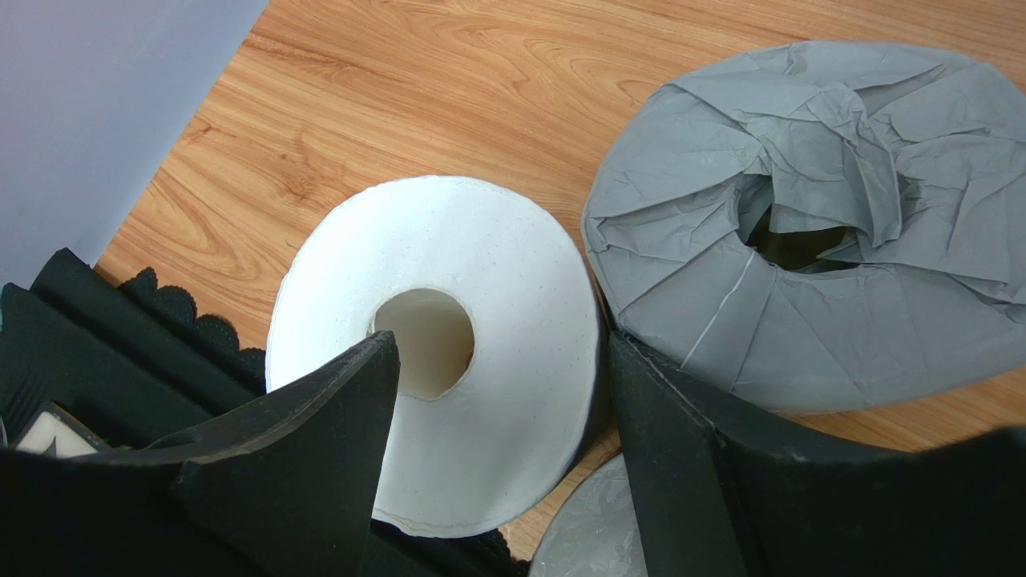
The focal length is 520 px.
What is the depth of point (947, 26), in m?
0.242
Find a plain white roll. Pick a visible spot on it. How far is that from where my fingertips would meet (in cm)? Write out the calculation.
Where the fingertips would meet: at (504, 346), depth ~ 14.9 cm
Plain white roll: at (518, 264), depth ~ 15.4 cm
Forward = object depth - fingertip depth = 15.4 - 14.9 = 0.5 cm
Right of the fingertips ~ 0.4 cm
Down from the fingertips ~ -2.4 cm
Straight-line distance = sqrt(forward**2 + right**2 + down**2) = sqrt(0.5**2 + 0.4**2 + (-2.4)**2) = 2.5 cm
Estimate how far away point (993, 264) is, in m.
0.113
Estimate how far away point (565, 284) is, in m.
0.149
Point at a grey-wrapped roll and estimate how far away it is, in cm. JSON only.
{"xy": [831, 264], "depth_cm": 13.5}
